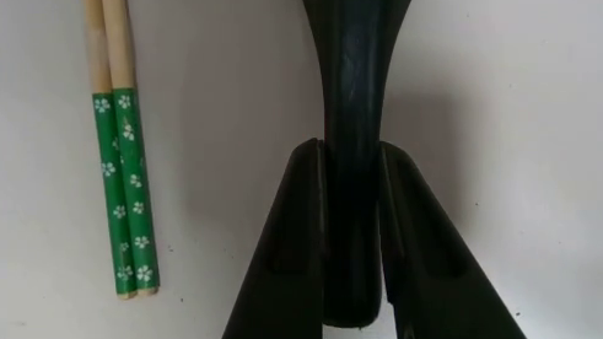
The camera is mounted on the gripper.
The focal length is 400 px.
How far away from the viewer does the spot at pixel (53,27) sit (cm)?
16.5
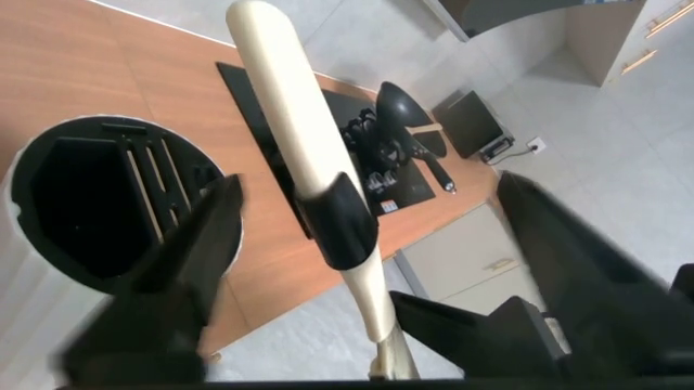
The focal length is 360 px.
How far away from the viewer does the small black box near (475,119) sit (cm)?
178.9
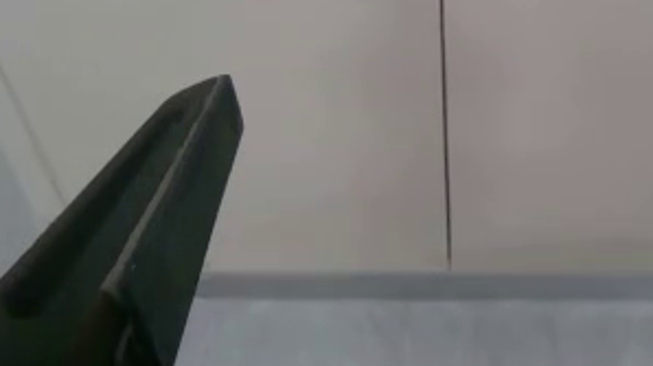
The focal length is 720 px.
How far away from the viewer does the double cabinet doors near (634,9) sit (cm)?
54.8
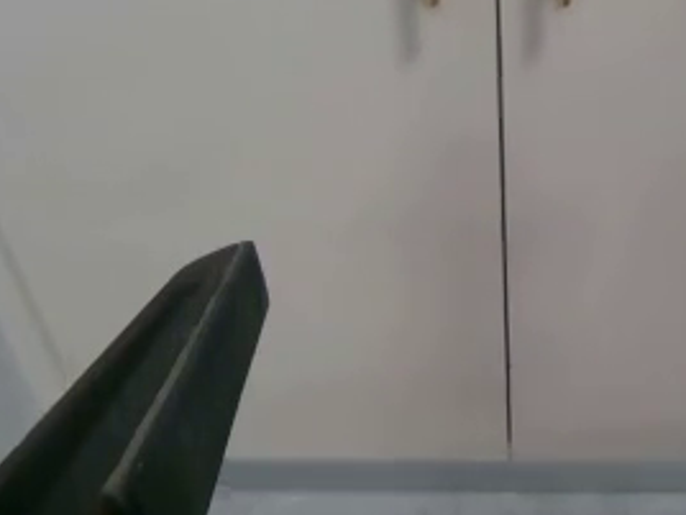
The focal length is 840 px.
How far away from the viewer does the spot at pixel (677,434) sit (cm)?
75.1
